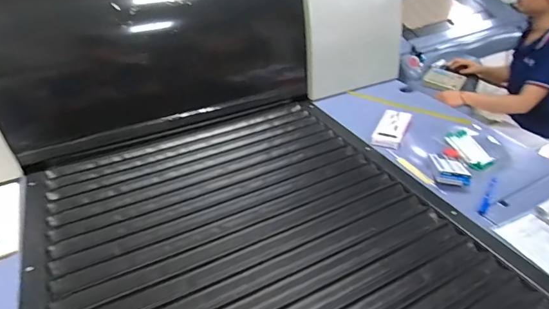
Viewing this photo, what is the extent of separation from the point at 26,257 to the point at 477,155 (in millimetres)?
998

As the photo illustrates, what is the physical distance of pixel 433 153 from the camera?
0.916 meters

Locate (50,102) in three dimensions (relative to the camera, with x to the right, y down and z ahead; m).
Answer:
(-1.078, -0.250, 1.849)

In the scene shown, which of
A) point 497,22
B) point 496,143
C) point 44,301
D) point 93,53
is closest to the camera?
point 44,301

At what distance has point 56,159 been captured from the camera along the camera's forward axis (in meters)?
0.948

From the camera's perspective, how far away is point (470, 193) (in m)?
0.776

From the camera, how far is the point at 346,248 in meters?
0.720

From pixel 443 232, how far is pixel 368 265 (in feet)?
0.576

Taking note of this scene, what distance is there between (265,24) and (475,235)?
3.246 feet

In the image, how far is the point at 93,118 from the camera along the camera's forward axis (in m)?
1.953

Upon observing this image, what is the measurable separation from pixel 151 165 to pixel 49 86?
3.964ft

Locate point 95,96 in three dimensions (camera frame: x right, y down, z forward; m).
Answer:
(-0.894, -0.289, 1.911)

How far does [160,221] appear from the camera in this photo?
31.57 inches

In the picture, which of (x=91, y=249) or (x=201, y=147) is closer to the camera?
(x=91, y=249)

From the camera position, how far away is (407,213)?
2.466 feet

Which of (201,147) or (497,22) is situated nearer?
(201,147)

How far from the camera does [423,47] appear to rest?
1.977 metres

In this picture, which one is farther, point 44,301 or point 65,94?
point 65,94

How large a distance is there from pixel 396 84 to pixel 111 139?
881mm

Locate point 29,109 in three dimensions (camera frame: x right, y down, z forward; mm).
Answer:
(-1157, -212, 1822)

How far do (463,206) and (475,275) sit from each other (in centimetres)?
16.5

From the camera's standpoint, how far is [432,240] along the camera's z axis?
2.331 ft

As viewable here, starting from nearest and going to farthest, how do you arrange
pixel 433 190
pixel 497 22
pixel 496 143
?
pixel 433 190
pixel 496 143
pixel 497 22
